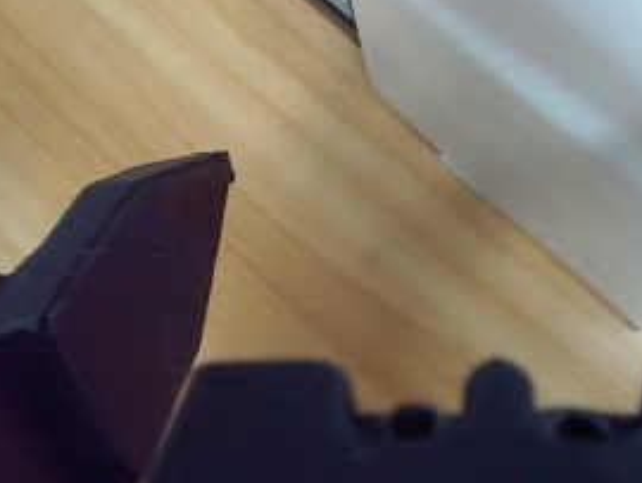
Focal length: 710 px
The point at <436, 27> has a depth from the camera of 8.3 inches.
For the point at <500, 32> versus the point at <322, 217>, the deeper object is the point at <322, 217>.
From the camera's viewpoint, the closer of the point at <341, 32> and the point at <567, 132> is the point at <567, 132>.
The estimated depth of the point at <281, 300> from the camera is 12.8 inches.
